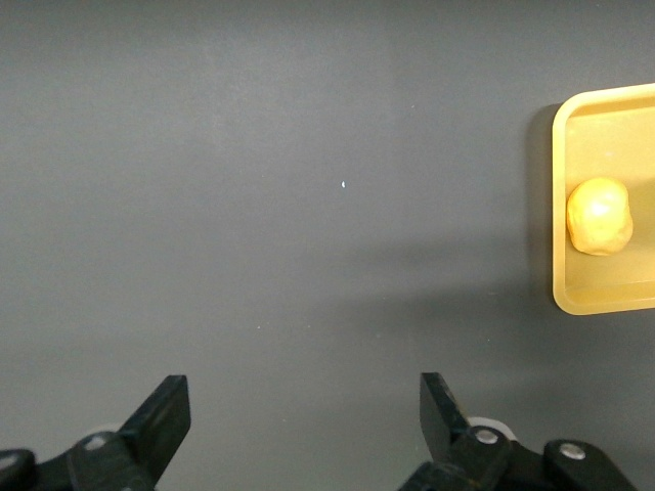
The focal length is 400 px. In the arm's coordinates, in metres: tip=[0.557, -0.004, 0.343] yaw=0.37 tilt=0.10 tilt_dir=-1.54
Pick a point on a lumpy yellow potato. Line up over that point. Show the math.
Lumpy yellow potato: at (599, 219)
Going straight down, the gripper lands at: (331, 249)
Error right in the picture ≈ 0.302 m
Error up in the picture ≈ 0.036 m
Picture right, in the arm's axes = (cos(yaw), sin(yaw)) = (cos(0.37), sin(0.37)) = (0.932, 0.362)
Picture up, in the arm's axes = (-sin(yaw), cos(yaw)) = (-0.362, 0.932)
Move = error right * picture right + error up * picture up = 0.302 * (0.932, 0.362) + 0.036 * (-0.362, 0.932) = (0.268, 0.143) m
Target = tip + move = (0.557, -0.004) + (0.268, 0.143) = (0.825, 0.139) m
Length of the move = sqrt(0.268^2 + 0.143^2) = 0.304 m
Already lined up (within 0.02 m)? 0.304 >= 0.02, so no
